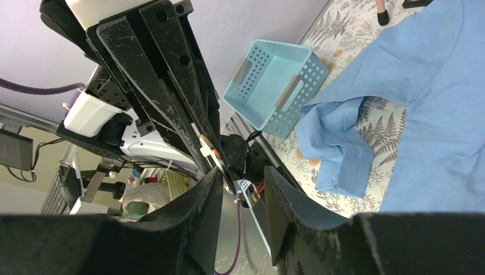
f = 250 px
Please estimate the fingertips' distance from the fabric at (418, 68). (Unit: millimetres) 396
